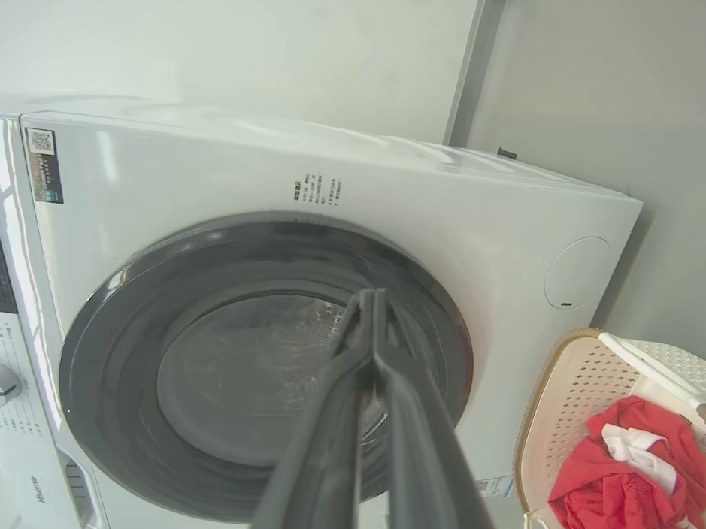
What distance is the point at (183, 172) from the camera at, in millimetres?
372 mm.
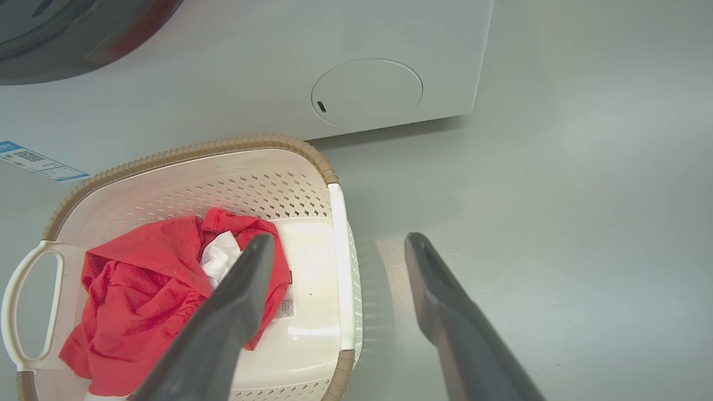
What distance is the basket at (203, 182) from the camera at, in millimetres?
308 mm.
